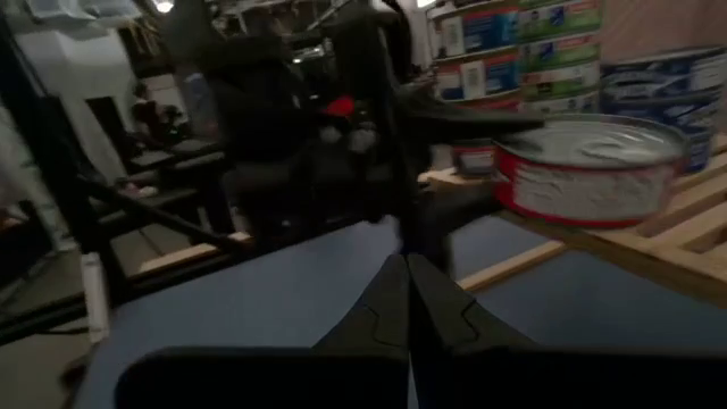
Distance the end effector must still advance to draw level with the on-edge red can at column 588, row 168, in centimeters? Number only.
7.5
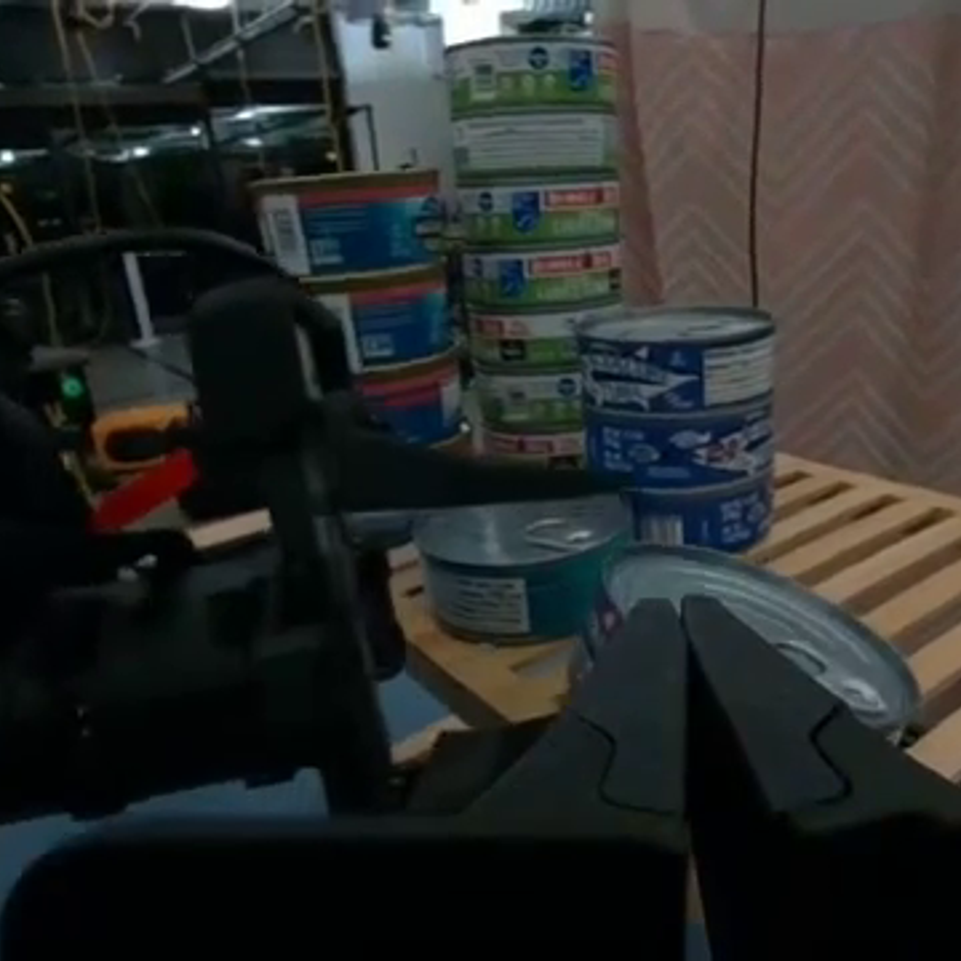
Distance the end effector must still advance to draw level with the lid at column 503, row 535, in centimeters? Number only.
20.0
